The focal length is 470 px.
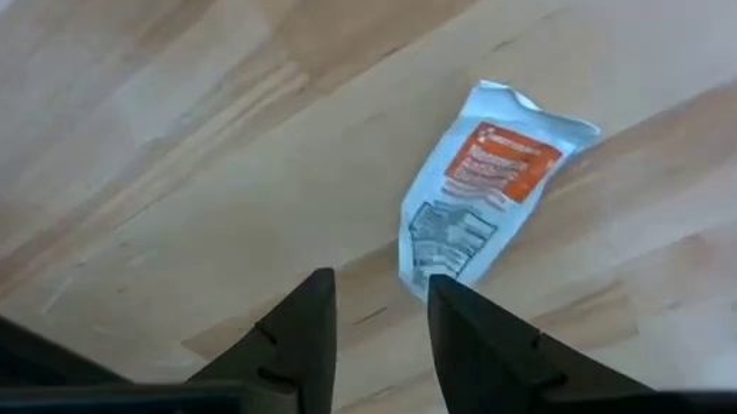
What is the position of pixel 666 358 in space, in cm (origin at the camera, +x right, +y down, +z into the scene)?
(12.3, 6.3, 19.6)

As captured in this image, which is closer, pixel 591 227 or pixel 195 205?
pixel 195 205

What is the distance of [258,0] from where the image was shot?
0.089 meters

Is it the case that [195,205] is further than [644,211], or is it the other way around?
[644,211]

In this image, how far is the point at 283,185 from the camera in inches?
4.59

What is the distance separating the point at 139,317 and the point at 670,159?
0.161 metres

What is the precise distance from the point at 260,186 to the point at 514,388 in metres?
0.076

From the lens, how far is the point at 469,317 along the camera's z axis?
8.2 centimetres

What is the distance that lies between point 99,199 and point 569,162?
12.0 cm

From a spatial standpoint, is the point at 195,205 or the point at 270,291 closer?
the point at 195,205

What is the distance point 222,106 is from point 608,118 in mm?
91

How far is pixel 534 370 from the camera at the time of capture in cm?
6.4

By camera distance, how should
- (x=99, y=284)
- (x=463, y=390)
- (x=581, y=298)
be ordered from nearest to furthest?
(x=463, y=390)
(x=99, y=284)
(x=581, y=298)

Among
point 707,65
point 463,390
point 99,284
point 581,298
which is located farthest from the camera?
point 581,298

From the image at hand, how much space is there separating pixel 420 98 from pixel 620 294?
11.0cm

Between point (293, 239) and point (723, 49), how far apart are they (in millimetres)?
110

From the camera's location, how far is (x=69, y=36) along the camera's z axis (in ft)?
0.287

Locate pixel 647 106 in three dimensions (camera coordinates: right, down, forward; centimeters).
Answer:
(6.6, -2.4, 11.4)

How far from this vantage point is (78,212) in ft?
0.376

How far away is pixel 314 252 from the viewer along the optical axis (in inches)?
5.19

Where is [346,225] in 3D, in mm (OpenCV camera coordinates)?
(-6, 5, 127)

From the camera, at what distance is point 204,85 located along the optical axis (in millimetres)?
97

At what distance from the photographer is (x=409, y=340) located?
166mm
